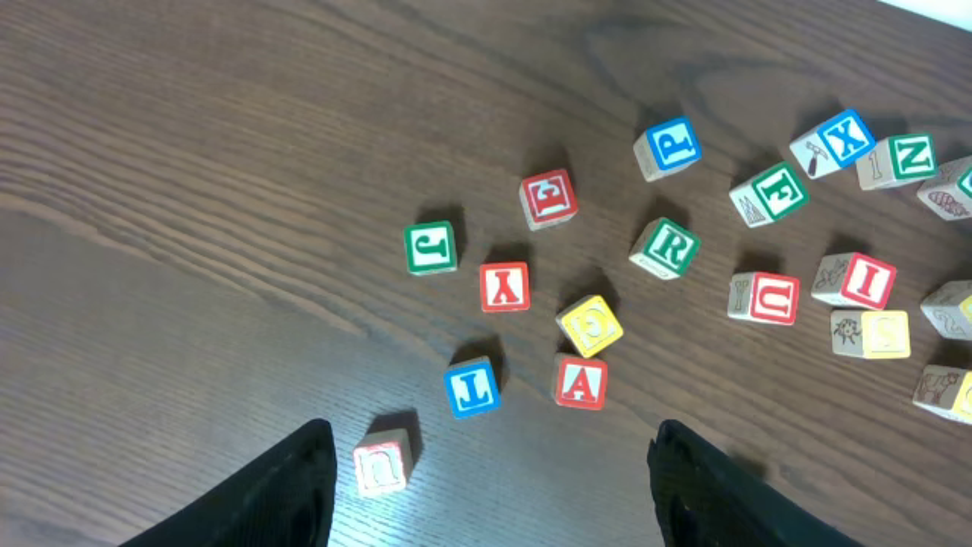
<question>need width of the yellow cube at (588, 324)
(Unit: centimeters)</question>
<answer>3.2</answer>
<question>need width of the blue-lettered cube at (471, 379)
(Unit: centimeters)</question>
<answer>3.0</answer>
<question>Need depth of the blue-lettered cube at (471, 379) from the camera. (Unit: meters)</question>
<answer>0.309</answer>
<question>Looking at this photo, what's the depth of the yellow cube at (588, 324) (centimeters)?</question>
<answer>31.2</answer>
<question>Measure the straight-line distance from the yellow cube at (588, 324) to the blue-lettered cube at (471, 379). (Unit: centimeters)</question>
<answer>8.1</answer>
